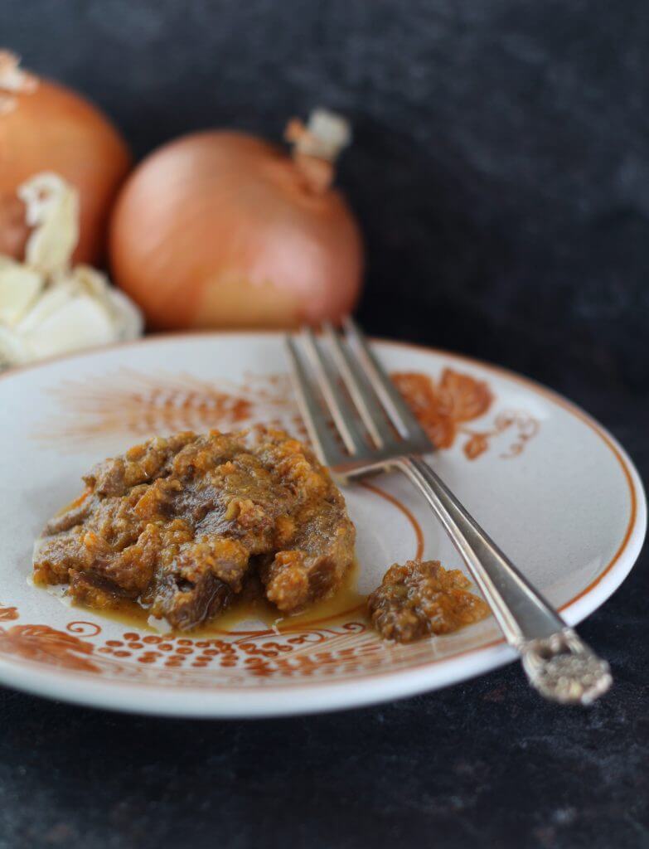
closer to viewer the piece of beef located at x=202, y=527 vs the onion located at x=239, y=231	piece of beef
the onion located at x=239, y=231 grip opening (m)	0.09
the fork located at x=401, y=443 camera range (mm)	424
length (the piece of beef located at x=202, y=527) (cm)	8
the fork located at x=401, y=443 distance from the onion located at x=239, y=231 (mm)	114
